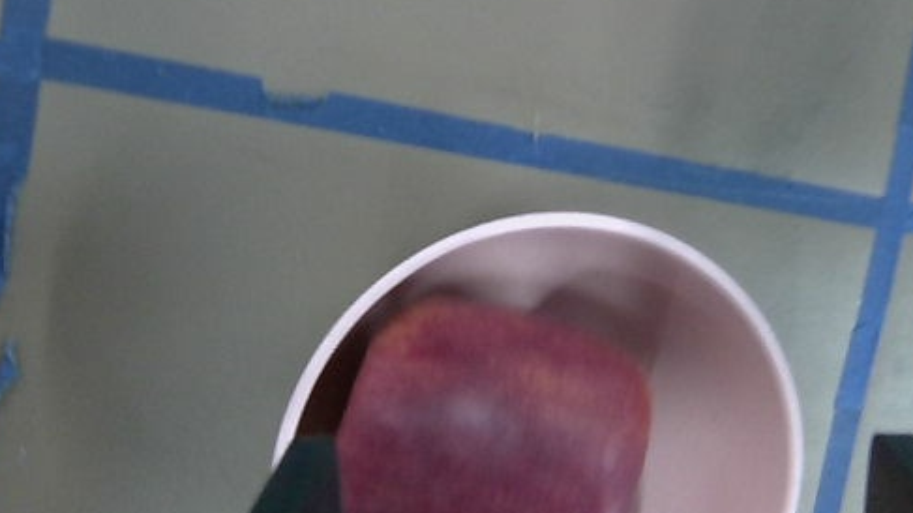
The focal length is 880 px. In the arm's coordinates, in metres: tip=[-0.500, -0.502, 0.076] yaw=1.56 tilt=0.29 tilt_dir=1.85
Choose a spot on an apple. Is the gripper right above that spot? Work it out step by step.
Apple: at (493, 433)
Going straight down, the gripper lands at: (547, 408)
Offset right in the image ≈ -0.013 m
Offset up in the image ≈ -0.004 m
Image right, in the arm's axes = (cos(yaw), sin(yaw)) = (cos(1.56), sin(1.56)) = (0.011, 1.000)
Image up, in the arm's axes = (-sin(yaw), cos(yaw)) = (-1.000, 0.011)
Move = offset right · image right + offset up · image up = -0.013 · (0.011, 1.000) + (-0.004) · (-1.000, 0.011) = (0.004, -0.013) m
Target = tip + move = (-0.500, -0.502) + (0.004, -0.013) = (-0.496, -0.515) m
Length of the move = √(0.004² + (-0.013)²) = 0.014 m
Lined up (within 0.02 m)? 0.014 < 0.02, so yes
